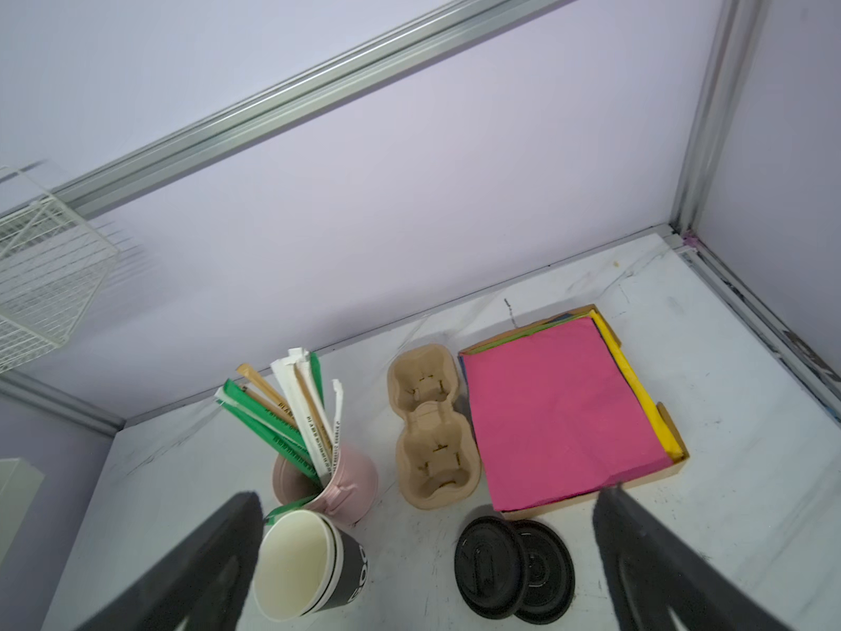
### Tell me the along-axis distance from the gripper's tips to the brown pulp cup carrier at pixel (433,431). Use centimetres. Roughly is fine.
30

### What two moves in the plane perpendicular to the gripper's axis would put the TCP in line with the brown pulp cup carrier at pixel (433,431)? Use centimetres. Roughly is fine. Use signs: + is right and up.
1, -27

